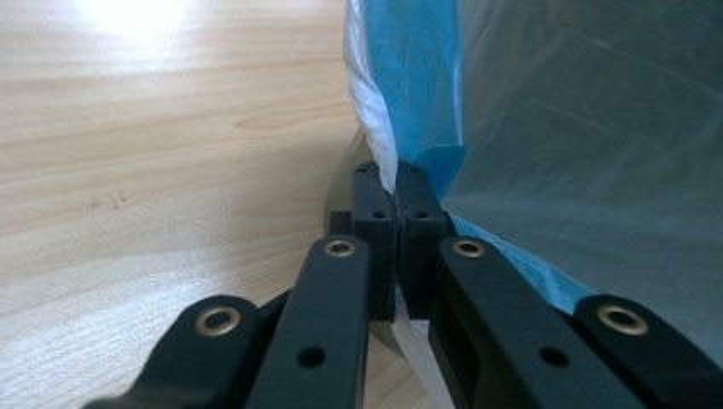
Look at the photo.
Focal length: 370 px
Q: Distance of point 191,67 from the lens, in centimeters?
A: around 22.5 centimeters
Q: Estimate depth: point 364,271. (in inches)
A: around 2.8 inches
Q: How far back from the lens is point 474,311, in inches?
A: around 2.4 inches
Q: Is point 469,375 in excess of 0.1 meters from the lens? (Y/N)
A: N
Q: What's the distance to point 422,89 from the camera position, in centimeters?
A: around 12.0 centimeters
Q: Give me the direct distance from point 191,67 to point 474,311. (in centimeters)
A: around 22.8 centimeters
